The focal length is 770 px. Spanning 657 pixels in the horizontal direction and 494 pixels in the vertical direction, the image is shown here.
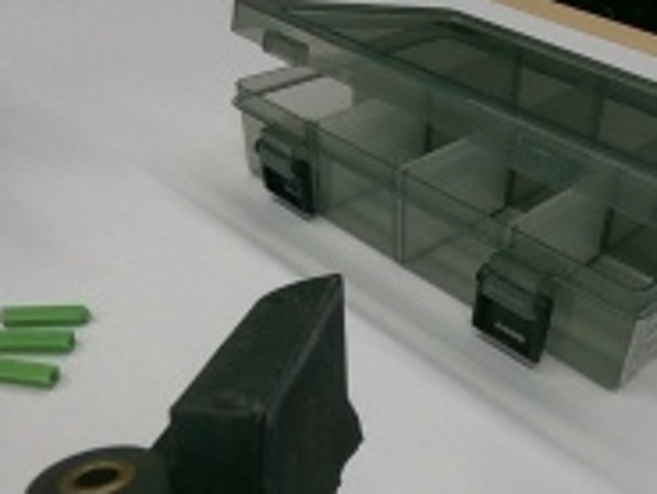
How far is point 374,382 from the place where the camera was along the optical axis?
9.51 inches

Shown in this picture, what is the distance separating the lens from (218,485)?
7.2cm

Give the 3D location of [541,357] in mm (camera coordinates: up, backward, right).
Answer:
(-36, -246, 70)

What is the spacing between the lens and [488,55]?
0.370m

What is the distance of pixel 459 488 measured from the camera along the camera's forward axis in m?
0.205

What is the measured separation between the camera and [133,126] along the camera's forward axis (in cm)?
39.1

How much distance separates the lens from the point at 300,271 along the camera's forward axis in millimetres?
290

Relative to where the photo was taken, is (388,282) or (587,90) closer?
(388,282)

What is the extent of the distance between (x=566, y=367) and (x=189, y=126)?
0.746ft

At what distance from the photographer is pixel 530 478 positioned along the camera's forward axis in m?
0.206

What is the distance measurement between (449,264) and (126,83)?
0.781 feet

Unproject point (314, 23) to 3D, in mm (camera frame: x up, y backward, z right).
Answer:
(83, -297, -4)

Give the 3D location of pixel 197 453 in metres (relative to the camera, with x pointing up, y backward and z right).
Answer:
(-0.019, -0.072, -0.012)

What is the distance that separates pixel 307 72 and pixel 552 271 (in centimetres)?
16.5

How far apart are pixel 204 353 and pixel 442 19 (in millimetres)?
207

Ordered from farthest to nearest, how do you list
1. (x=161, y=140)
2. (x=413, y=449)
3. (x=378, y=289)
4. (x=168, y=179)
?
(x=161, y=140)
(x=168, y=179)
(x=378, y=289)
(x=413, y=449)

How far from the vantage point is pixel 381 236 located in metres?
0.292

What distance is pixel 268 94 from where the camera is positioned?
0.338m

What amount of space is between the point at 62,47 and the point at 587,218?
1.086 feet

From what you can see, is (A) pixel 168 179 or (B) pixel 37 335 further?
(A) pixel 168 179

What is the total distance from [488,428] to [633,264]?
0.101 m

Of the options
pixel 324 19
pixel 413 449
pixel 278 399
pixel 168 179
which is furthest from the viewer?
pixel 168 179

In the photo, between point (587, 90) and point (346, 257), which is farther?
point (587, 90)
